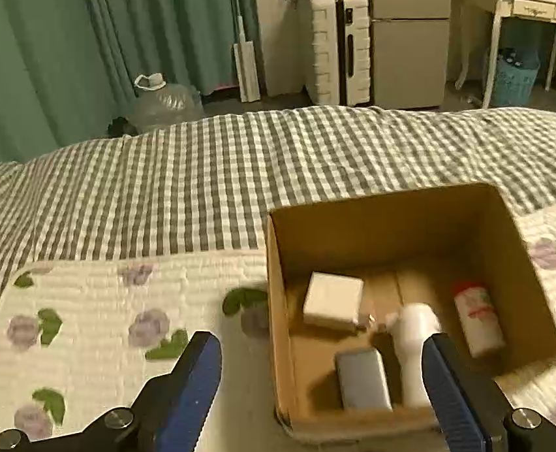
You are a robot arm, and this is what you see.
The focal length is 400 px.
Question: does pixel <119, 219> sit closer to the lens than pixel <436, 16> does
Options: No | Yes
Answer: Yes

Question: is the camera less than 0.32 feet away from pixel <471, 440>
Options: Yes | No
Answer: Yes

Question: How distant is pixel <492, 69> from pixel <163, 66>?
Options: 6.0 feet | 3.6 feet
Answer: 6.0 feet

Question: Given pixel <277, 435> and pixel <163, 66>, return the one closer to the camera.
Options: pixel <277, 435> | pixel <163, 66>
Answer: pixel <277, 435>

